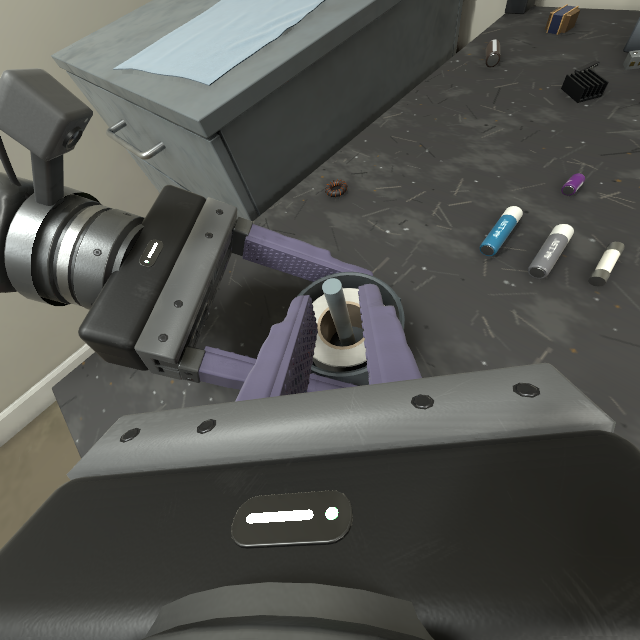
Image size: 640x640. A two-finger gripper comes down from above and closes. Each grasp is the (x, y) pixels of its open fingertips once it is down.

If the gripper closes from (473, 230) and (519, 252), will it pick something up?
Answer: Yes

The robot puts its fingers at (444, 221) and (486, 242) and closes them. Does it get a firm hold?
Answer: No

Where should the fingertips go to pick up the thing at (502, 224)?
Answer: [[479, 226], [522, 241]]

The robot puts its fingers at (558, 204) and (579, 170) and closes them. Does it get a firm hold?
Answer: Yes

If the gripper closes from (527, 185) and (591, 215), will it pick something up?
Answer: No

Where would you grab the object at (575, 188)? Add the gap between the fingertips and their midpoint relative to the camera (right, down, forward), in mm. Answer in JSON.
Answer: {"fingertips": [[552, 181], [593, 194]], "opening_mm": 34, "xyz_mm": [224, -118, 272]}

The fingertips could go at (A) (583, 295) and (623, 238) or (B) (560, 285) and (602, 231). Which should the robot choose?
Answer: A

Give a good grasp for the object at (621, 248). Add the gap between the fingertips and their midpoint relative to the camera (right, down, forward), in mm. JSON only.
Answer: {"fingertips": [[579, 257], [630, 274]], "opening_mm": 32, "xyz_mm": [214, -40, 230]}

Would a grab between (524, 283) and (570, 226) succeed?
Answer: Yes

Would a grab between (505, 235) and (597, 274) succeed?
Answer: No

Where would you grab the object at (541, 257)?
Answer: [[524, 245], [574, 263]]

